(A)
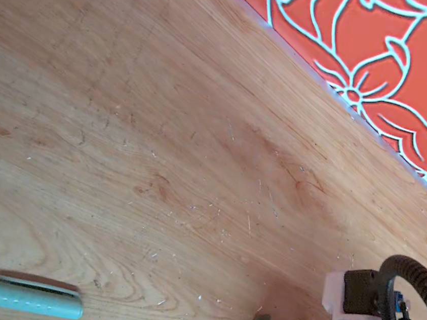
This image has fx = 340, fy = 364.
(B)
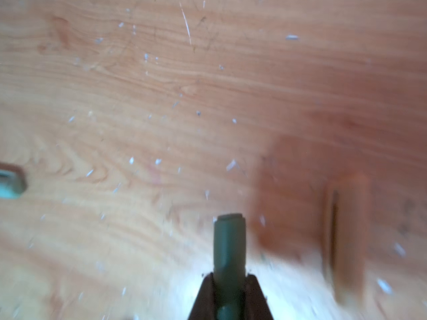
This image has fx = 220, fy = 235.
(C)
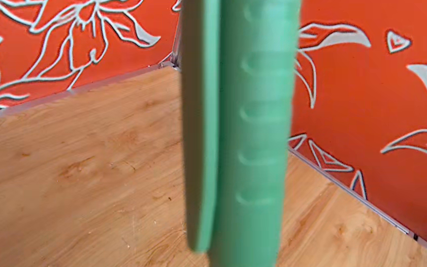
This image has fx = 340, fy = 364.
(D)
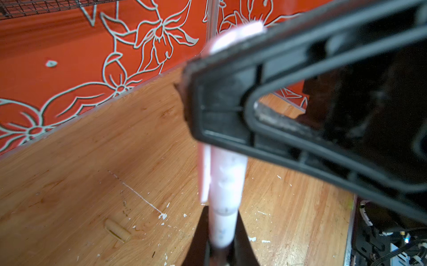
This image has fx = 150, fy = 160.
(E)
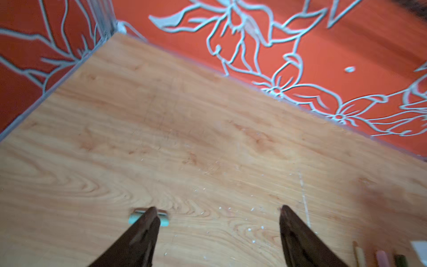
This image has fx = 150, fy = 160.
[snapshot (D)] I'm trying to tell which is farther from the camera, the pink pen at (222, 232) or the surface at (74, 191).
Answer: The surface at (74, 191)
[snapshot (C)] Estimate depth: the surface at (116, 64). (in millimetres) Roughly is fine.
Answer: 740 mm
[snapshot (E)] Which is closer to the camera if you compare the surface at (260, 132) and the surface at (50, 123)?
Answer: The surface at (50, 123)
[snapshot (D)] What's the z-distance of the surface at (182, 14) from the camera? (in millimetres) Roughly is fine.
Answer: 557 mm
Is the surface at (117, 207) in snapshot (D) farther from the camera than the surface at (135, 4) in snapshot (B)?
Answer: Yep
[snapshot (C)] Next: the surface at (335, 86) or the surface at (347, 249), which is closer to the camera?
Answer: The surface at (347, 249)
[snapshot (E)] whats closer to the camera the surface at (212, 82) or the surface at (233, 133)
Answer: The surface at (233, 133)
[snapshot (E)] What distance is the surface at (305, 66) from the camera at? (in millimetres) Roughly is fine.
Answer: 392 mm
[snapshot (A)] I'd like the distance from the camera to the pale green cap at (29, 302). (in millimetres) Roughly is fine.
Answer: 263 mm
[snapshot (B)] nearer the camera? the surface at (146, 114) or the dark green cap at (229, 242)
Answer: The dark green cap at (229, 242)
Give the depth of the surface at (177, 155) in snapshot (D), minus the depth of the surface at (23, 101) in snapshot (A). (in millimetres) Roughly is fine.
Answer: 92 mm
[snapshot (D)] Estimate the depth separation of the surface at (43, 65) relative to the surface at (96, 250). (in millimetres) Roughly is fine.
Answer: 67 mm
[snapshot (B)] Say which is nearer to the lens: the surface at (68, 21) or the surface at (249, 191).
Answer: The surface at (249, 191)
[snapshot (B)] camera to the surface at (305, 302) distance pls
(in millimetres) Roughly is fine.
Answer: 115 mm
